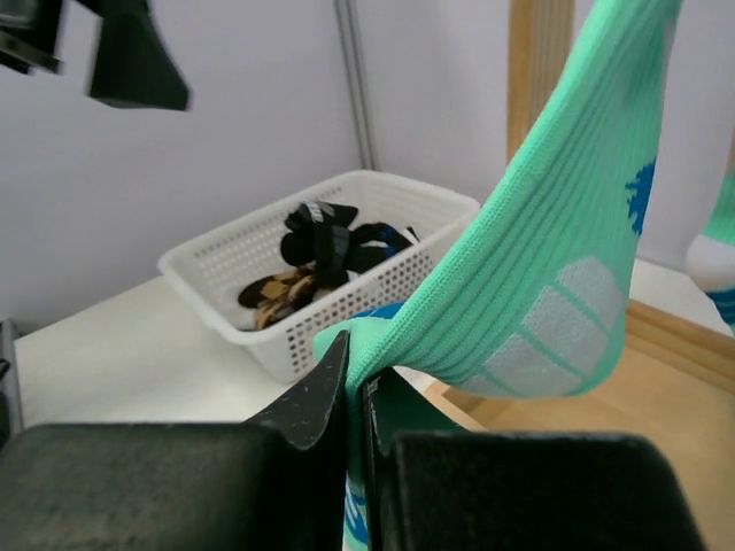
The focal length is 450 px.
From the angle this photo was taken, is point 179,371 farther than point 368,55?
No

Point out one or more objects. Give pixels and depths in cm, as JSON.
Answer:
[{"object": "mint-green ribbed sock", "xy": [552, 265], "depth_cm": 12.0}, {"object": "white perforated plastic basket", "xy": [298, 334], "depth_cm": 44.0}]

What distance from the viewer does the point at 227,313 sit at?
0.58 m

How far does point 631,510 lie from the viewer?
1.20 inches

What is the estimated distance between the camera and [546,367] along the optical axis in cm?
13.9

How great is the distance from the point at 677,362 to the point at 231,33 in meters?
0.79

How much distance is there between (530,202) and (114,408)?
53.9cm

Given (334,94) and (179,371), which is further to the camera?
(334,94)

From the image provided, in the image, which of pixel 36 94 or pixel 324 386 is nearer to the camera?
pixel 324 386

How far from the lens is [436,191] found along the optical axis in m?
0.61

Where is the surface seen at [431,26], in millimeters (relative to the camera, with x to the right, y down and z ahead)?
(104, -410, 726)

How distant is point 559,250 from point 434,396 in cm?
28.3

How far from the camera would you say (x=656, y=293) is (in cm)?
52.7

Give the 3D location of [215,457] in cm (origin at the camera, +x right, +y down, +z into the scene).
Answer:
(-1.1, 1.3, 3.3)

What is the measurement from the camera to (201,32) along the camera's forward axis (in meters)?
0.73

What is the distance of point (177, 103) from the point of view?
0.27m

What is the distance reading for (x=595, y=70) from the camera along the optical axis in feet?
0.32

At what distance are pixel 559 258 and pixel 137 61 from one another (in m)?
0.27
